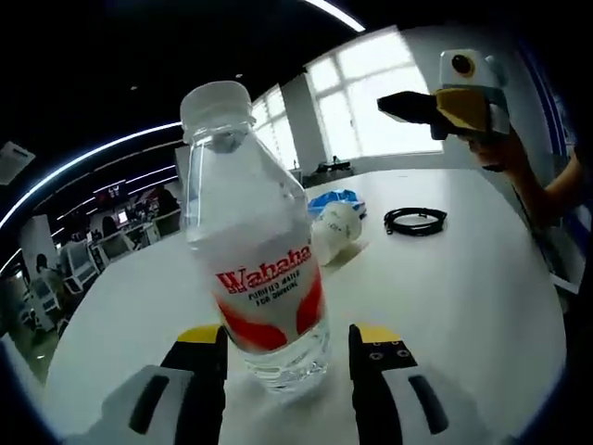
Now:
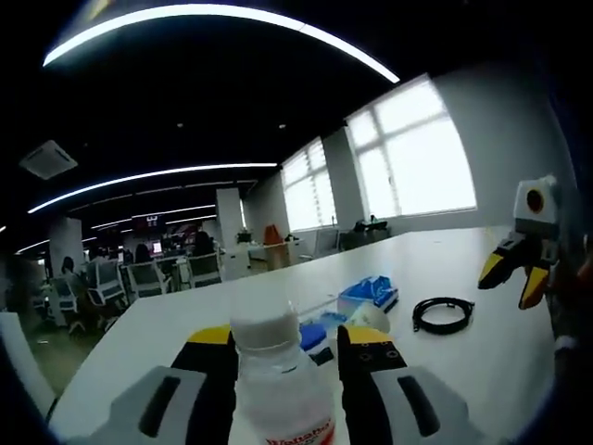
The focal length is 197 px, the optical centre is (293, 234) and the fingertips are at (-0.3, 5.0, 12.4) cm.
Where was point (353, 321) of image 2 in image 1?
[322, 216]
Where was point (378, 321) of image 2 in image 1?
[348, 217]
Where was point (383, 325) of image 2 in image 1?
[354, 223]
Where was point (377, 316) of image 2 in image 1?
[347, 213]
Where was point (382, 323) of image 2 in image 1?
[352, 220]
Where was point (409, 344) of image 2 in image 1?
[383, 245]
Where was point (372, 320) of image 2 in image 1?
[341, 215]
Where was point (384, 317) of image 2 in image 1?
[354, 215]
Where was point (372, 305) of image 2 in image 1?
[341, 204]
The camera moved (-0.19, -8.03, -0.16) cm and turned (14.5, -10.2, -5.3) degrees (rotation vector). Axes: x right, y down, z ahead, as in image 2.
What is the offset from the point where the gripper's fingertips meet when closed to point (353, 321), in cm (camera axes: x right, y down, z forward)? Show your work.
In image 1: (322, 216)
Lens distortion: too large to triangulate
Depth by eye ≈ 27.1 cm
Right of the camera ≈ 9.2 cm
Down from the camera ≈ 13.3 cm
Offset = (right, down, depth) - fingertips = (9.2, 13.3, 27.1) - (-0.3, 5.0, 12.4) = (9.5, 8.3, 14.7) cm
Between the fingers? no
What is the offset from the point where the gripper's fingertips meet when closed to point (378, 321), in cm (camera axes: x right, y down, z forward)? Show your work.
In image 1: (348, 217)
Lens distortion: too large to triangulate
Depth by eye ≈ 25.5 cm
Right of the camera ≈ 12.8 cm
Down from the camera ≈ 13.0 cm
Offset = (right, down, depth) - fingertips = (12.8, 13.0, 25.5) - (-0.3, 5.0, 12.4) = (13.1, 8.0, 13.1) cm
Between the fingers? no
